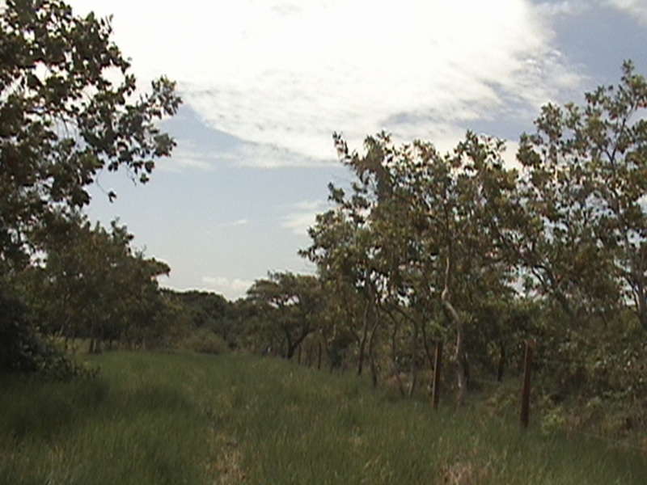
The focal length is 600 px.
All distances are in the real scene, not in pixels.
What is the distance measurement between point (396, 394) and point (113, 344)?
174 ft

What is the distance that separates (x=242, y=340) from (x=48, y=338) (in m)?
65.2

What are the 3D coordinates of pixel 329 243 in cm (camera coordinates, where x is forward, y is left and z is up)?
(2336, -23, -5)

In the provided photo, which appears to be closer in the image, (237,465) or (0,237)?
(237,465)

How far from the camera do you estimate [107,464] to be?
6.46 meters

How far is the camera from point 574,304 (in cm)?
1614

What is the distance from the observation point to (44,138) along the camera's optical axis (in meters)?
10.4

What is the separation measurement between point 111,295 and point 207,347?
3478cm

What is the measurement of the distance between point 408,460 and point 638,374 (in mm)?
5557

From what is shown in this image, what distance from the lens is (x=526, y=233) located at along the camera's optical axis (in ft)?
47.6

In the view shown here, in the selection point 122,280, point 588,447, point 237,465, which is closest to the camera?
point 237,465

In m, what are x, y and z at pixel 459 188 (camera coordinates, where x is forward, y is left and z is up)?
(15.95, -3.60, 1.42)

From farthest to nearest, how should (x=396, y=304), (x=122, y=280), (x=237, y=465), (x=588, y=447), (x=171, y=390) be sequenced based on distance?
(x=122, y=280) → (x=396, y=304) → (x=171, y=390) → (x=588, y=447) → (x=237, y=465)

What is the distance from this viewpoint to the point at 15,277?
52.2 ft

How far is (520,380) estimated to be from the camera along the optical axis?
23.8m

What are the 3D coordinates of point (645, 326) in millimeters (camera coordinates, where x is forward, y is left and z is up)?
(13375, -7138, -1854)

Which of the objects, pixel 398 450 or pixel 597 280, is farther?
pixel 597 280

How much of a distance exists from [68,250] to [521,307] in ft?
52.6

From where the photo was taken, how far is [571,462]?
8.37 meters

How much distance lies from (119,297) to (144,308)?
778 centimetres

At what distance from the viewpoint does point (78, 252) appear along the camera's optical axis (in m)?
25.8

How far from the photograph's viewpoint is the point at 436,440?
360 inches

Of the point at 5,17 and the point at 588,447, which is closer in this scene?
the point at 5,17
